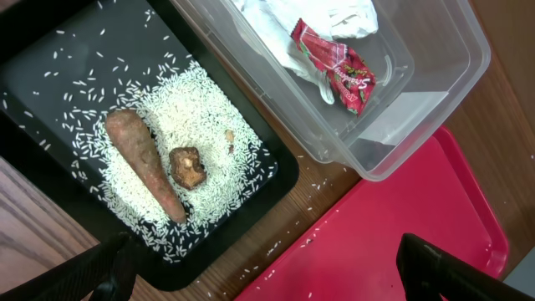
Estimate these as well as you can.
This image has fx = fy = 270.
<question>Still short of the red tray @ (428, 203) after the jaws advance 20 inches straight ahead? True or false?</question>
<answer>false</answer>
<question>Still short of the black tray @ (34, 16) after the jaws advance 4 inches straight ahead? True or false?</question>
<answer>true</answer>
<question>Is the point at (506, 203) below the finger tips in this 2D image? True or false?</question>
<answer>false</answer>
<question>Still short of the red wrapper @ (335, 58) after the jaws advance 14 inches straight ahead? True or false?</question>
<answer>false</answer>
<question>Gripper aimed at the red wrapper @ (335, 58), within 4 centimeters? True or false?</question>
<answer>false</answer>
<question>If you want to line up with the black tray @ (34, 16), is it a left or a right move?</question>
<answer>left</answer>
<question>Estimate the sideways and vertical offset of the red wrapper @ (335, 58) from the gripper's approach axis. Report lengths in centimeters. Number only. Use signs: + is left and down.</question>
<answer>[-7.5, -3.2]</answer>
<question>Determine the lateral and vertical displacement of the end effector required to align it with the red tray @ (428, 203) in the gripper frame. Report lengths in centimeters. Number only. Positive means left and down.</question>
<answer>[-23.4, 16.9]</answer>
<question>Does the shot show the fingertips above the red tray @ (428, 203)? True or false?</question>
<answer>false</answer>
